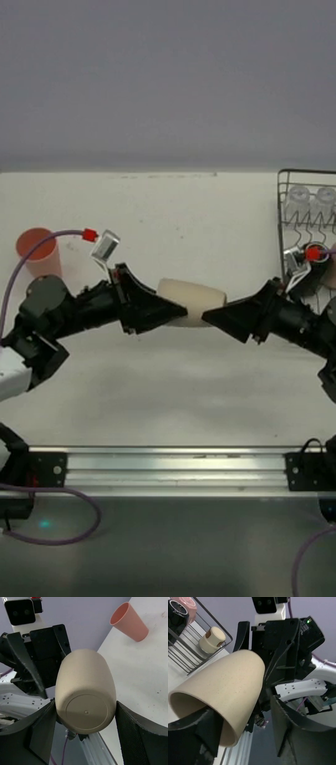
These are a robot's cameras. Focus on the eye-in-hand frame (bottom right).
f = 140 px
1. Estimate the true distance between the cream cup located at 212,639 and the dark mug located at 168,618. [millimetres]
159 millimetres
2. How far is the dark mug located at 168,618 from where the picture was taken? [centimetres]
35 centimetres
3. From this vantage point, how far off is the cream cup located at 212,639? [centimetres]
49 centimetres
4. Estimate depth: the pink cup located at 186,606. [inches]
16 inches
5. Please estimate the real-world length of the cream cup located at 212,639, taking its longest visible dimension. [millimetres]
107 millimetres
